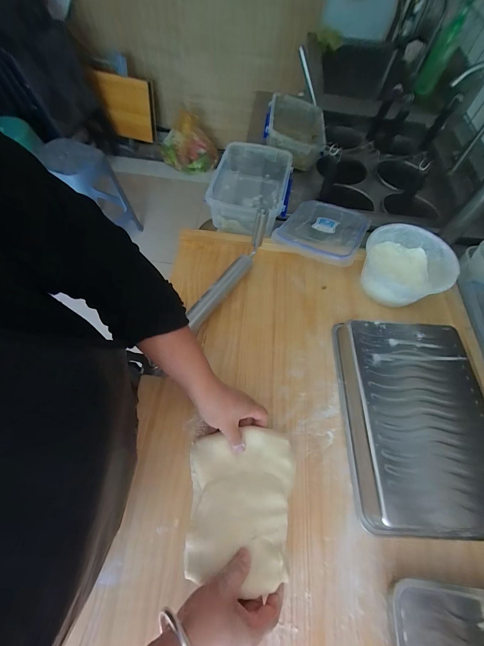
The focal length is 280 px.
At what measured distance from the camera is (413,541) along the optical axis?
0.37m

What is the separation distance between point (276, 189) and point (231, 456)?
70.5 centimetres

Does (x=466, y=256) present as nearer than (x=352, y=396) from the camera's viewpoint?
No

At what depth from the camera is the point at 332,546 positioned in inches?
14.44

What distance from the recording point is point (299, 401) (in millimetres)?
461

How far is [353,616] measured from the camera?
0.33 meters

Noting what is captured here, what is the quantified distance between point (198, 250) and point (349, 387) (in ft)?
1.39

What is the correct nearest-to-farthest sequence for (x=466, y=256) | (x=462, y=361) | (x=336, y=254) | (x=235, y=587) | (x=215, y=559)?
(x=235, y=587), (x=215, y=559), (x=462, y=361), (x=336, y=254), (x=466, y=256)

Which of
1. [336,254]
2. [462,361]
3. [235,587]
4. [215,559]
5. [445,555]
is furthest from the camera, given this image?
[336,254]

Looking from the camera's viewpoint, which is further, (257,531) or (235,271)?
(235,271)

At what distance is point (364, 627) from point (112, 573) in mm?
307

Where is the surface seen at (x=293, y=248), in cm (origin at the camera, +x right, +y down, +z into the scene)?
(11.2, -16.1, 60.3)

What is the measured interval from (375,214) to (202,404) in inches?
28.26

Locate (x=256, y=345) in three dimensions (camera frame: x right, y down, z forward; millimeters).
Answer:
(28, 42, 524)

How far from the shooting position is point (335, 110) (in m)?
1.05

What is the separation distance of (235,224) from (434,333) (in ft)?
1.53

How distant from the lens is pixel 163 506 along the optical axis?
1.258 feet

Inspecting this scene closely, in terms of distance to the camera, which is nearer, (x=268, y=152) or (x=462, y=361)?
(x=462, y=361)

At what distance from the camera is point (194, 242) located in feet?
2.05

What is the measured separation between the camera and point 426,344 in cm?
48.5

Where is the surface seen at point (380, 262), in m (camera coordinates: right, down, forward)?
(0.291, -0.127, 0.586)

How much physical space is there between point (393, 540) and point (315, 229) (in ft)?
1.88

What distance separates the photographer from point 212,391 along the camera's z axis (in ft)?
1.18
